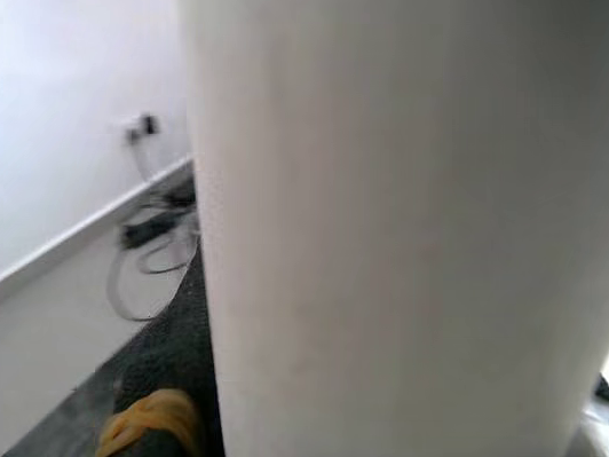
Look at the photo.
Operator: Using depth, how far is the spot at (559,84) from the spot at (219,85)?
Robot: 1.2 inches
Operator: I'd like the distance from the camera to the spot at (305,443).
a: 2.0 inches
b: 11.8 inches
c: 6.6 inches
d: 3.6 inches
Robot: a: 2.0 inches
Operator: How far into the scene is the spot at (143,438), counting from the camera?
a: 5.5 inches
b: 2.6 inches
c: 11.6 inches
d: 24.2 inches
Robot: b: 2.6 inches
Operator: Estimate the distance between the camera and the spot at (559,84).
a: 2.4 inches
b: 3.9 inches
c: 1.5 inches
Robot: c: 1.5 inches
Operator: What distance separates the spot at (308,395) from the spot at (143,438)?
Robot: 1.3 inches
Operator: Range to the spot at (308,395)?
a: 1.2 inches
b: 1.9 inches
c: 3.0 inches
d: 4.7 inches
Robot: b: 1.9 inches
Operator: Taking 2.4 inches as the threshold, is the spot at (455,252) beyond it from the camera?
a: Yes
b: No
Robot: b: No
Operator: Not the pixel distance, the real one: how far is the spot at (358,182) from the spot at (305,443)?
a: 0.6 inches
b: 1.2 inches
c: 0.1 inches
d: 0.3 inches
Robot: b: 1.2 inches
